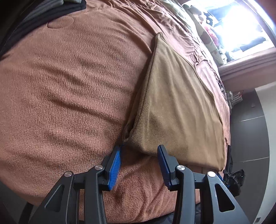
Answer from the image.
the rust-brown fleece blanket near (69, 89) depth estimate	9.7 cm
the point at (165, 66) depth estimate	19.7 cm
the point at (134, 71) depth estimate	15.7 cm
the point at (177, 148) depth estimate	17.0 cm
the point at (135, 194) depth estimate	11.2 cm
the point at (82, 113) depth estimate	10.2 cm
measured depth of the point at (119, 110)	13.0 cm
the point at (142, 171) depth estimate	12.8 cm
